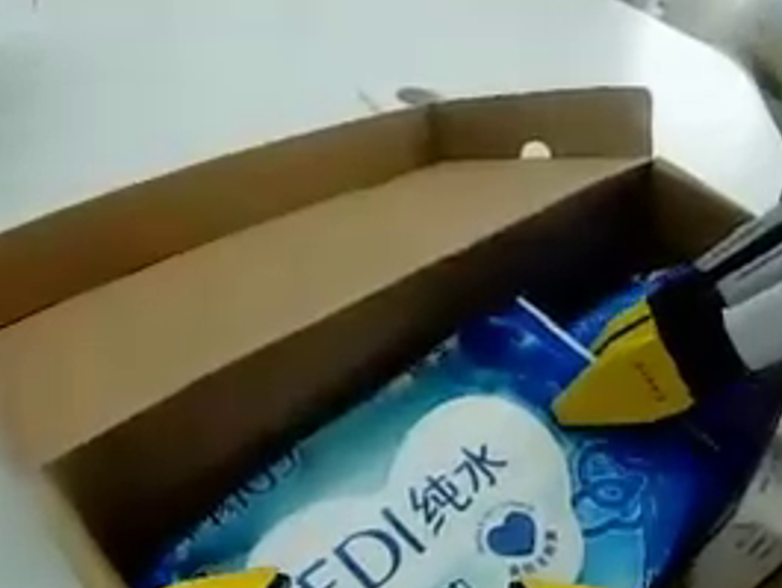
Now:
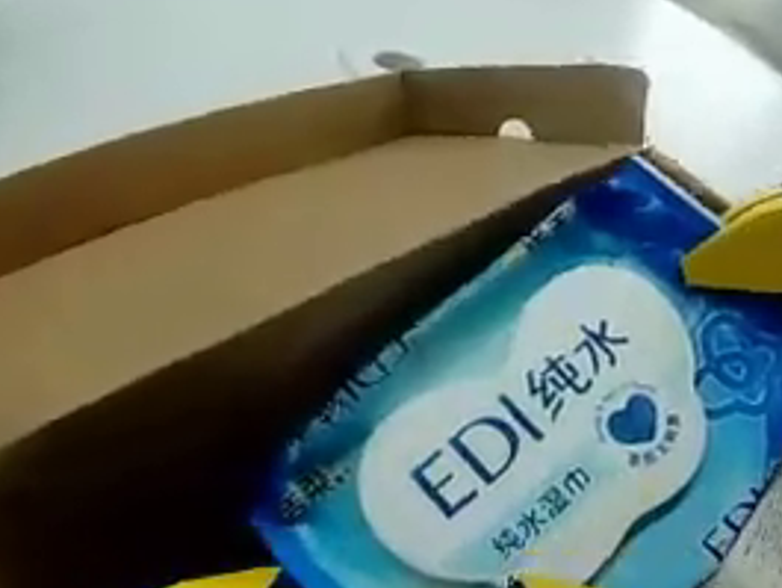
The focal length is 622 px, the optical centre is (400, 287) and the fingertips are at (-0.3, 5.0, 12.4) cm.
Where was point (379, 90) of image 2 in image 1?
[406, 122]
